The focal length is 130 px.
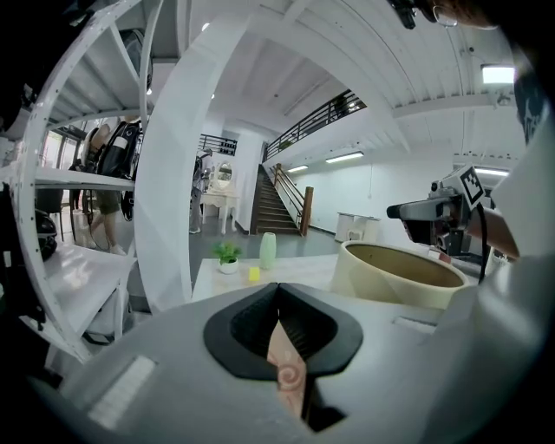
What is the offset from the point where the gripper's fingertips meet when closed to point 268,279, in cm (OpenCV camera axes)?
(-3.3, 13.0, 27.0)

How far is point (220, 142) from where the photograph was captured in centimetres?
529.5

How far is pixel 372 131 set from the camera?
1924 mm

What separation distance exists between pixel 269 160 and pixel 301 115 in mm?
2541

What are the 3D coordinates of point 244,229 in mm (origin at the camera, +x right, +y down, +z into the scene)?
(-714, 204, 2828)

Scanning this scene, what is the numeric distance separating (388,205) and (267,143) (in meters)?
5.881

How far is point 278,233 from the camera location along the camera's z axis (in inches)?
126.36

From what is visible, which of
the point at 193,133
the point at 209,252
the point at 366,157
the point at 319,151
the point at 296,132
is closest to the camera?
the point at 193,133

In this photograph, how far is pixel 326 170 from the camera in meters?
4.223

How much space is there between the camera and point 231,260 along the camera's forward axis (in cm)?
38.8

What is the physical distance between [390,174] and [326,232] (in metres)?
2.519

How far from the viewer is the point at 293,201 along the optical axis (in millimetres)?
4024

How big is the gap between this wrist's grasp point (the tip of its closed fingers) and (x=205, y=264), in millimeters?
393

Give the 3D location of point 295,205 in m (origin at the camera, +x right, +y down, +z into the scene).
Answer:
(0.553, -0.419, 3.795)

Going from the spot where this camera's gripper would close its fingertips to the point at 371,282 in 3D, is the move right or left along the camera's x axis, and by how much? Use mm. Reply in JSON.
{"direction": "right", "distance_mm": 79}

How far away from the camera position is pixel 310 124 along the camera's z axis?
11.123 ft

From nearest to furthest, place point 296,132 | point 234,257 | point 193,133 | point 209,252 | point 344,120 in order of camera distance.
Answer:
1. point 234,257
2. point 193,133
3. point 209,252
4. point 344,120
5. point 296,132

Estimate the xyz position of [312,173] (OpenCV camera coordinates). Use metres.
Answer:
(1.399, -1.829, 4.793)

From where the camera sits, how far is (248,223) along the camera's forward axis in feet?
8.868

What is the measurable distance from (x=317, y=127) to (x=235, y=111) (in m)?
4.231

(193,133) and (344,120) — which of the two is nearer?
(193,133)

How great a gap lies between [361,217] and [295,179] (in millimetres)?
3568

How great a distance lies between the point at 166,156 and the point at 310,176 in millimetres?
5022

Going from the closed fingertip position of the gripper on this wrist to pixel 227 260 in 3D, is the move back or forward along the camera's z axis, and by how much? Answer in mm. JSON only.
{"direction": "forward", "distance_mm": 259}

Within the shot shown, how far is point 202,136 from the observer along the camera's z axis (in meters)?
4.864

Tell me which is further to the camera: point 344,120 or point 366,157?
point 366,157

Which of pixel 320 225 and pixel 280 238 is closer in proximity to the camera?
pixel 280 238
